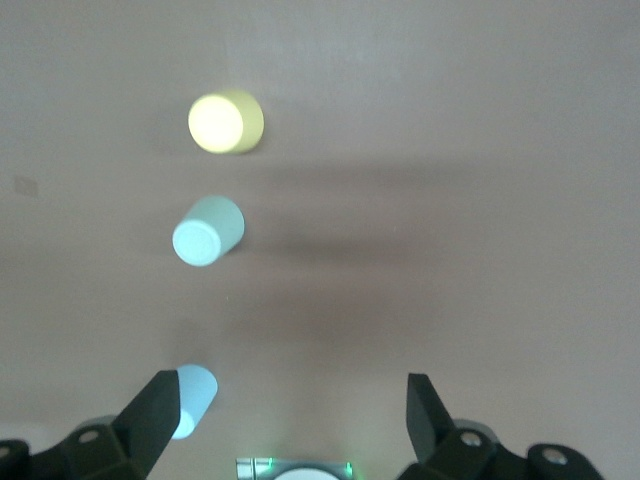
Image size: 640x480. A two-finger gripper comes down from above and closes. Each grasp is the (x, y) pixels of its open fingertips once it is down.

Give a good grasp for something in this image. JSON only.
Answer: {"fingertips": [[180, 208], [233, 256]]}

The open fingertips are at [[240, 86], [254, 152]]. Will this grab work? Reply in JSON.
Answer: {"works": false, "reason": "slips"}

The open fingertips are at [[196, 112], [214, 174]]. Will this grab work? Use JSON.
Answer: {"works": false, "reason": "finger_hits_object"}

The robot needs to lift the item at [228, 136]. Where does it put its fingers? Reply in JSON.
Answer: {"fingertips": [[220, 84], [235, 159]]}

